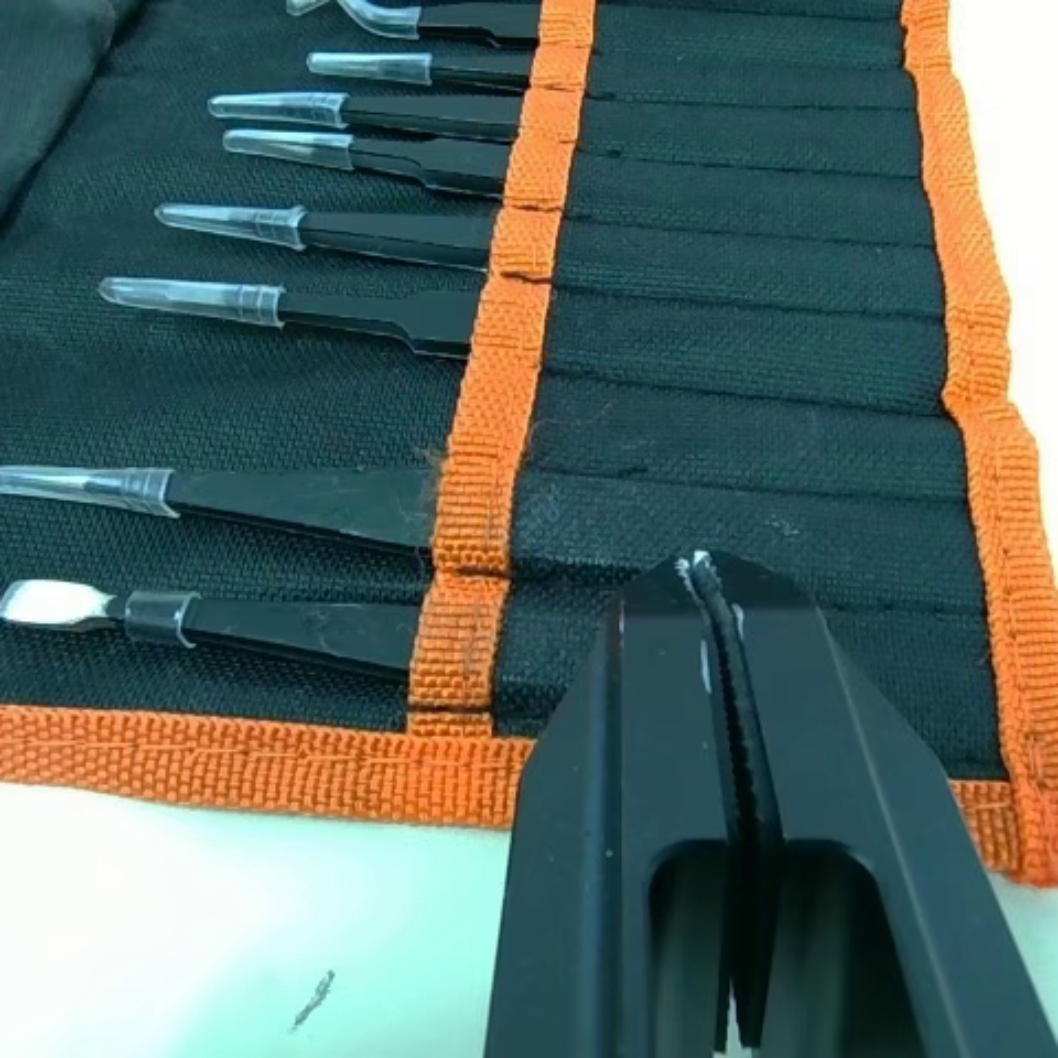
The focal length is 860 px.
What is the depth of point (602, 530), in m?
0.11
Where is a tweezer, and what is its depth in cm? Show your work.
Position in the image: (433, 320)
Opposite edges: (165, 312), (473, 324)
Span in the image = √((473 - 165)² + (324 - 312)²) = 308 px
Physical span ≈ 4.7 cm
Distance from the camera = focal length · physical span / span in the image = 860 · 4.7 / 308 = 13.1 cm
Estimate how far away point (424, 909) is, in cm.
9.0
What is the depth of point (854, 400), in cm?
11.8
